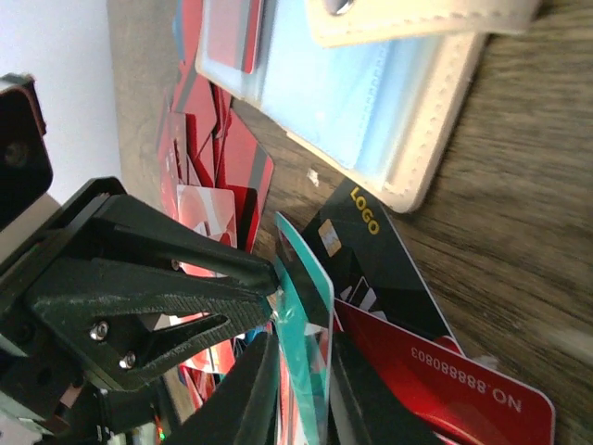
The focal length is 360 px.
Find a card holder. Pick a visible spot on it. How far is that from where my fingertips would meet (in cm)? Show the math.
Where the fingertips would meet: at (300, 353), depth ≈ 9.5 cm
Card holder: at (363, 20), depth ≈ 6.8 cm
Forward = object depth - fingertip depth = 6.8 - 9.5 = -2.7 cm
Right of the fingertips ≈ 1.2 cm
Down from the fingertips ≈ -7.3 cm
Distance = √(forward² + right² + down²) = √((-2.7)² + 1.2² + (-7.3)²) = 7.9 cm
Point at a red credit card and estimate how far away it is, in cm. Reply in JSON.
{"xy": [470, 403], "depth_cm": 8.0}
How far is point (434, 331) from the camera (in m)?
0.09
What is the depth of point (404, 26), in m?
0.06
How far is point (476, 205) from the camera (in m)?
0.08
